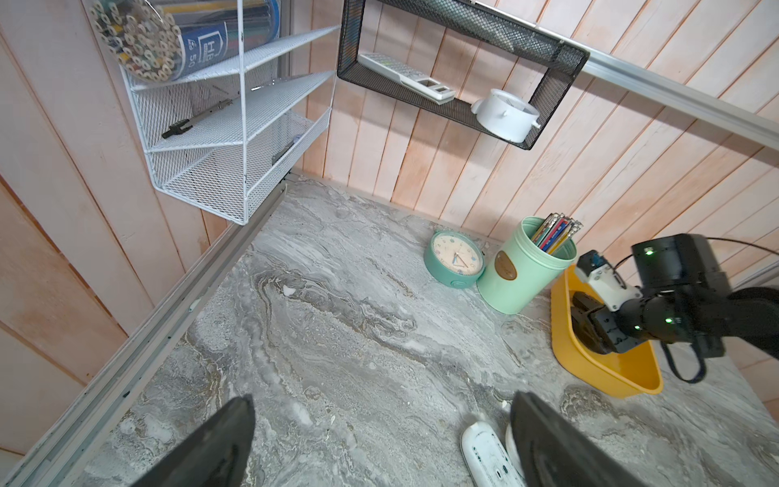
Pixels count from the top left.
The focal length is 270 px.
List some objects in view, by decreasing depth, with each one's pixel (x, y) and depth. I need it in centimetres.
green round clock: [451, 257], 55.1 cm
yellow plastic bin: [636, 371], 48.7 cm
green metal bucket: [520, 270], 47.0 cm
white remote control: [386, 66], 44.9 cm
white ceramic pot: [503, 114], 39.9 cm
black mesh shelf: [563, 61], 36.5 cm
white remote control: [489, 464], 33.9 cm
clear plastic pencil container: [162, 40], 22.3 cm

